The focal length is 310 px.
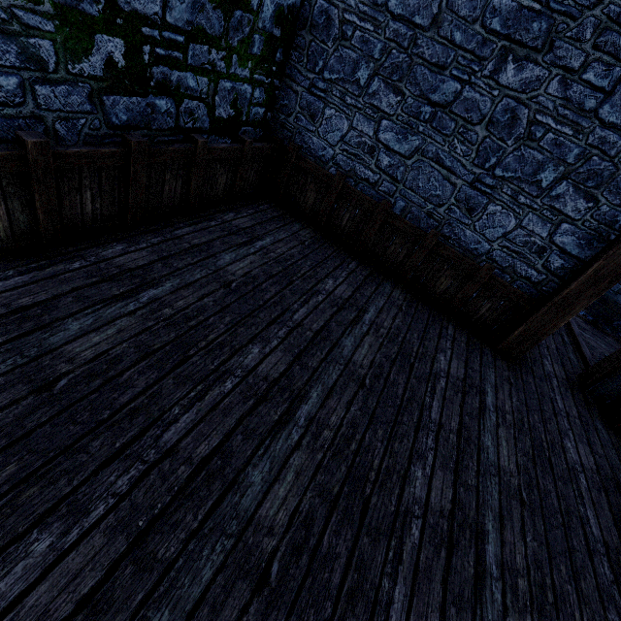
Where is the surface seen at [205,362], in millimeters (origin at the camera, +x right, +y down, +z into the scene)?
(-992, 489, 2926)

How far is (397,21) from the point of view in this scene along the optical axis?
421cm

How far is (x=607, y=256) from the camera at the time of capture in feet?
13.4

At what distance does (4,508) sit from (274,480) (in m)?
1.60

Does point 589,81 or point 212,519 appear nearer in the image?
point 212,519

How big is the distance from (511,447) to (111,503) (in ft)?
13.6

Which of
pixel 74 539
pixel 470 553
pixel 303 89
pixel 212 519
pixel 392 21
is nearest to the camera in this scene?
pixel 74 539

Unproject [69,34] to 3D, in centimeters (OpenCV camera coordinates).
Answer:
(-202, -231, 260)

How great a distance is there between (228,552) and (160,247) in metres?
3.25

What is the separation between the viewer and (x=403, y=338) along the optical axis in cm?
453

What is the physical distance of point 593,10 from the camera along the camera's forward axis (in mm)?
3436

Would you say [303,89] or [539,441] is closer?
[539,441]

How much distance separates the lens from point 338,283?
4898 millimetres

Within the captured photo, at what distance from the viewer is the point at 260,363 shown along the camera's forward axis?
320cm

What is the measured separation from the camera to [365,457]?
2.88 metres

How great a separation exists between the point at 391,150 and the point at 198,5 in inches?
120

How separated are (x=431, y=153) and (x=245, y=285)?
3.43 metres

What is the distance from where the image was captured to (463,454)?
3375 millimetres

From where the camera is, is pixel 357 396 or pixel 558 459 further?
pixel 558 459

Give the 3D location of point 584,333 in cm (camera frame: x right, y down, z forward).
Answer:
(677, 56, 767)

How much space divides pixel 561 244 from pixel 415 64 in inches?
129

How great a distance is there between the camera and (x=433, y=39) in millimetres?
4125

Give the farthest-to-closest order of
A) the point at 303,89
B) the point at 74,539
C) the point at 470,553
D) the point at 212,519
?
the point at 303,89 > the point at 470,553 > the point at 212,519 > the point at 74,539
